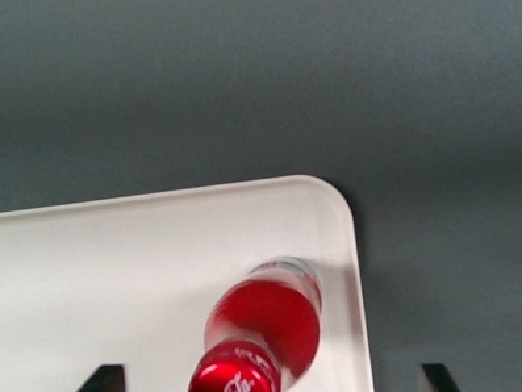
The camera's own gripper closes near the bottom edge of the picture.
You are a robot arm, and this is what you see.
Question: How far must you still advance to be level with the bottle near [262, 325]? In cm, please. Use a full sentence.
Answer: Looking down the gripper's axis, the fingertips are behind the bottle near [262, 325] by 4.2 cm.

